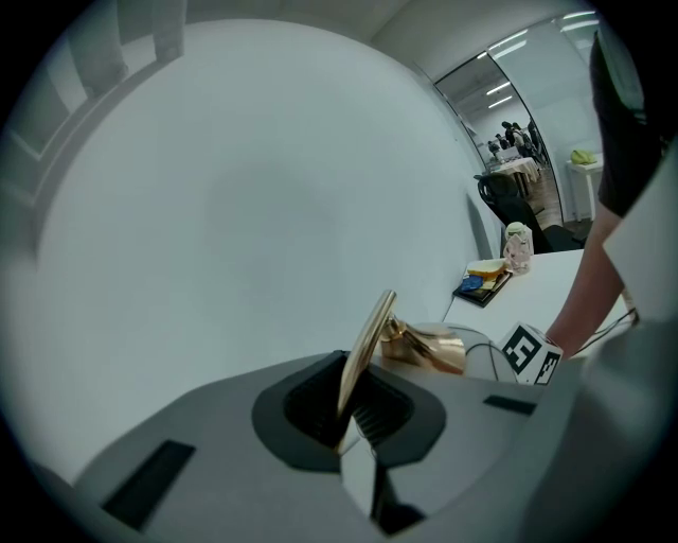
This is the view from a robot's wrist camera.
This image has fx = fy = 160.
Can you tell how far point <288, 225> is from the camera in meters? Answer: 0.272 metres
Does the photo show a black tray? Answer yes or no. Answer: yes
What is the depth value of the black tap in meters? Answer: The camera can't see the black tap from here.
